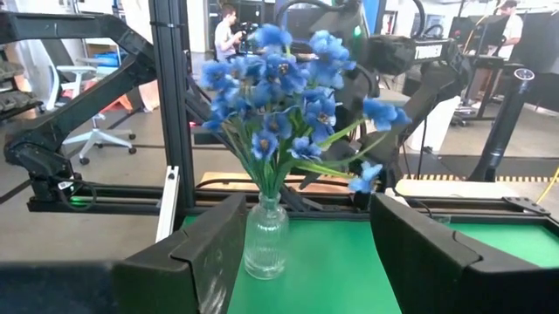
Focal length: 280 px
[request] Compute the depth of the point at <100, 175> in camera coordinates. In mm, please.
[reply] approx. 2196 millimetres
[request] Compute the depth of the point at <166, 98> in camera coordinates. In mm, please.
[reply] approx. 433 millimetres
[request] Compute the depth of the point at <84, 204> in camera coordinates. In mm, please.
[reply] approx. 523 millimetres
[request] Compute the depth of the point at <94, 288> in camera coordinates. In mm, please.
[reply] approx. 34 millimetres
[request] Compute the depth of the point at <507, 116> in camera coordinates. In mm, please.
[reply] approx. 2115 millimetres
